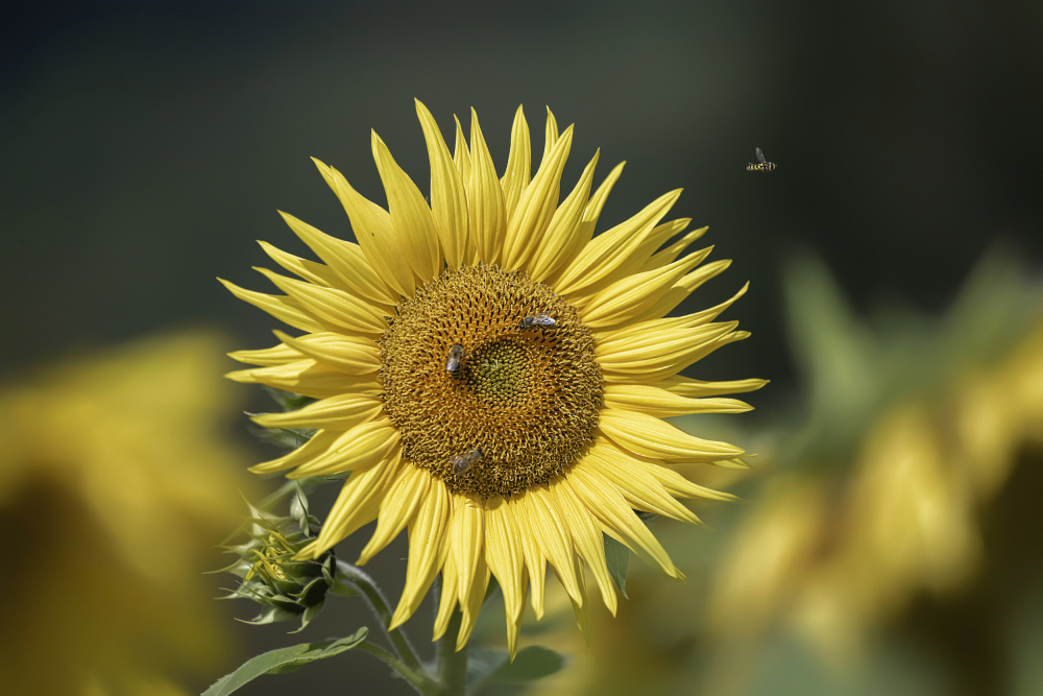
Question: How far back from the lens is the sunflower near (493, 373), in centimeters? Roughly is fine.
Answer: About 32 centimetres.

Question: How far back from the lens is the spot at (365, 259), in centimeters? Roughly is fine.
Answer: About 30 centimetres.

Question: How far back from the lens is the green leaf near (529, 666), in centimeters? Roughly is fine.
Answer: About 38 centimetres.

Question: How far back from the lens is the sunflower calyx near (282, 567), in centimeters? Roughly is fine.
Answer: About 30 centimetres.

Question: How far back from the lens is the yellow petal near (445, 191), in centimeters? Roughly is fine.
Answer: About 31 centimetres.

